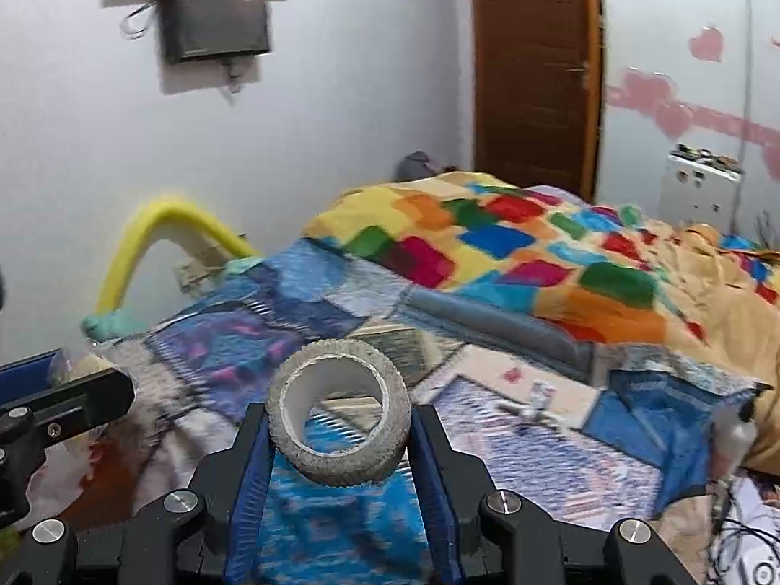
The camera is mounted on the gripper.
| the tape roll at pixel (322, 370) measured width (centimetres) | 3.7 |
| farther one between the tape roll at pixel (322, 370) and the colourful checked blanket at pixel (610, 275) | colourful checked blanket |
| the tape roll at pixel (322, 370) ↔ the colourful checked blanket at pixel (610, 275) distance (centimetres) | 74.1 |
